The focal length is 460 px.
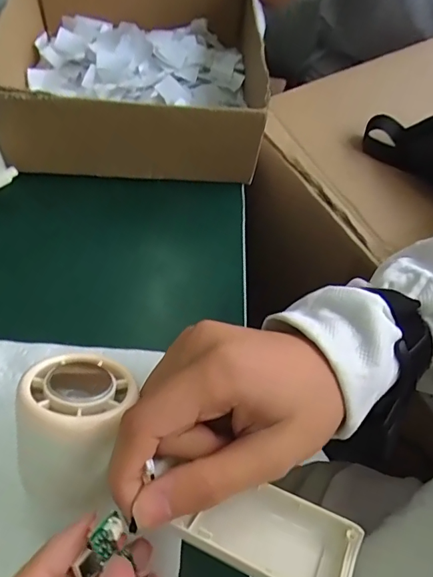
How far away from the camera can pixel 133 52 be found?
40.8 centimetres

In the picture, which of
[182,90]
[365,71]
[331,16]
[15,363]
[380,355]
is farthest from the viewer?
[331,16]

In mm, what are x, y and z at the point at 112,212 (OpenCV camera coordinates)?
(-87, -63, 388)

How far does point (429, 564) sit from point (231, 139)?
0.315 meters

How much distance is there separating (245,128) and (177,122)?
0.049 meters

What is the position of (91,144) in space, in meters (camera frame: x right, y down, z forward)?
(-0.094, -0.108, 0.351)

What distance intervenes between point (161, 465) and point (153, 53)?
1.153 feet

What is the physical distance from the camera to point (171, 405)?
0.184 m

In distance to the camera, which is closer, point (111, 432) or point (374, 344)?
point (111, 432)

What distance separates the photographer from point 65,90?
1.288 feet

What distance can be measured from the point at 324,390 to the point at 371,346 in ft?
0.133

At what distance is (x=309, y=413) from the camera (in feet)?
0.671

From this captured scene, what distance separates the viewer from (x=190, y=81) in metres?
0.417

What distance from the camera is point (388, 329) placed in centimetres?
24.5

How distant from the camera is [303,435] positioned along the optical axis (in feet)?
0.665

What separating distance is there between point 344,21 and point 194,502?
74.2 cm

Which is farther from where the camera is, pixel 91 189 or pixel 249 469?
pixel 91 189

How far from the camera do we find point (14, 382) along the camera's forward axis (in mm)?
275

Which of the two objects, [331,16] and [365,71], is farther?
[331,16]

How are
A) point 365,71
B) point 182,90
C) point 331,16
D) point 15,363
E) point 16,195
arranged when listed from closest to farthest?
point 15,363 < point 16,195 < point 182,90 < point 365,71 < point 331,16

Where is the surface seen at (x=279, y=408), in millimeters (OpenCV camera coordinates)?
(27, 52, 197)

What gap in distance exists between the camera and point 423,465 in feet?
1.314

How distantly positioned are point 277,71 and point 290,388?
2.826ft
